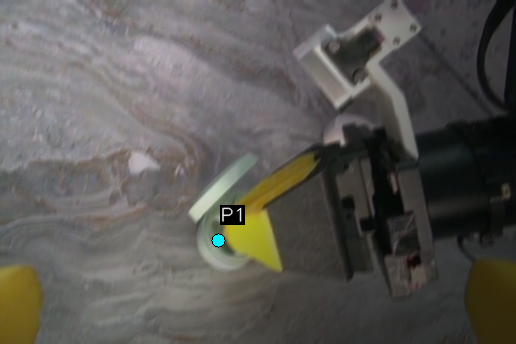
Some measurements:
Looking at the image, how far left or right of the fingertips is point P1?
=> Left: 0.019 m
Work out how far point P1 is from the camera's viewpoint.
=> Approx. 0.258 m
